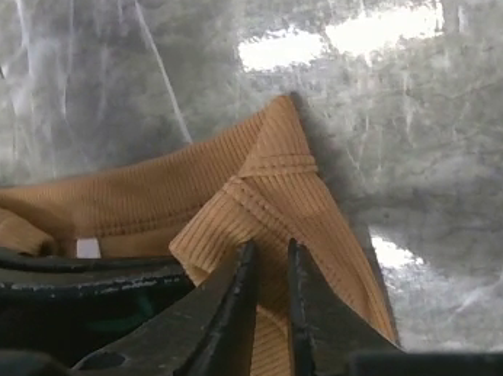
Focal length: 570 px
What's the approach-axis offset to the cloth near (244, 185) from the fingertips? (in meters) 0.015
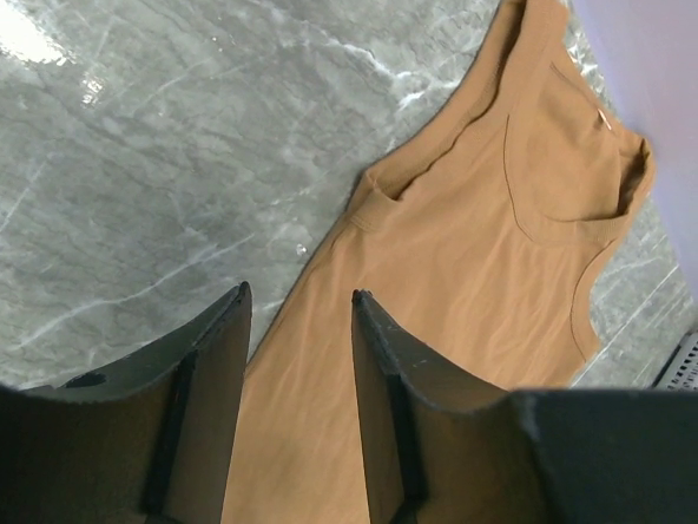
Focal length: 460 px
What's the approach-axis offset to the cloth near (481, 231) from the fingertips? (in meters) 0.160
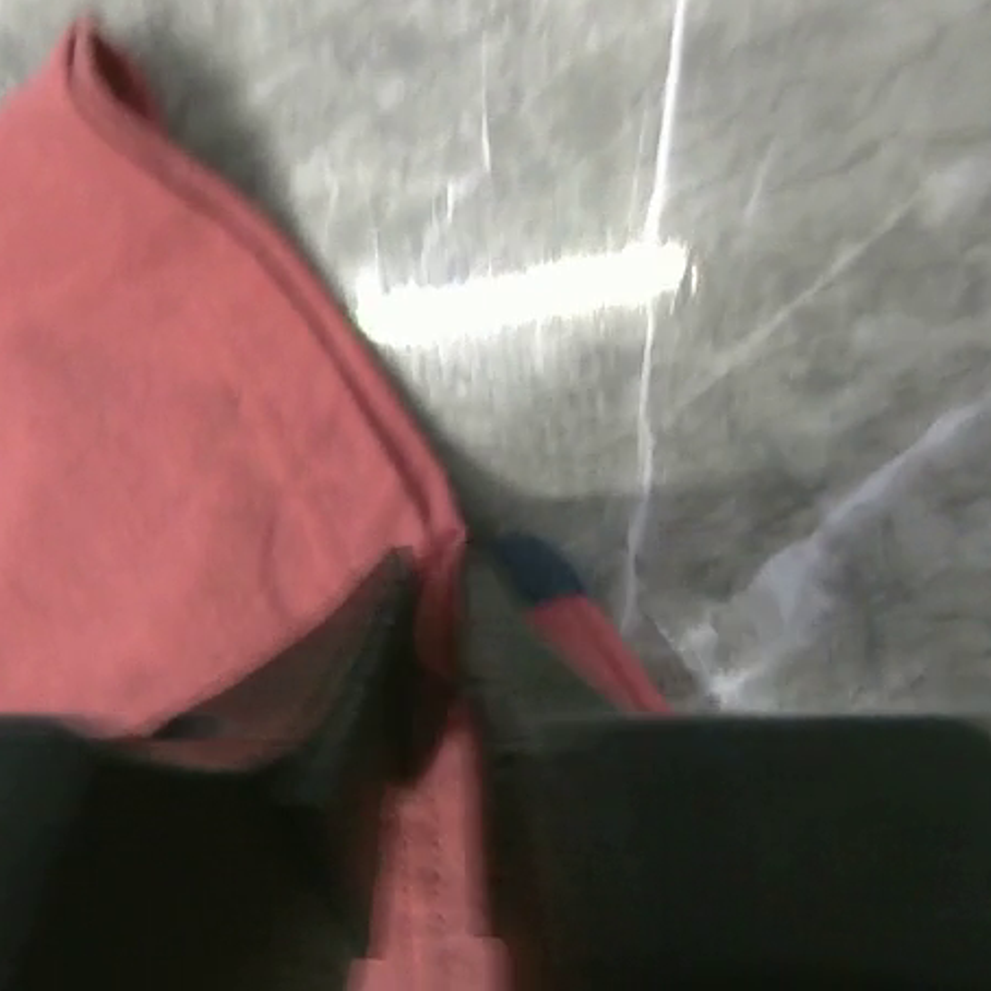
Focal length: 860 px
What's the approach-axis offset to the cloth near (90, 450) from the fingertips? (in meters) 0.044
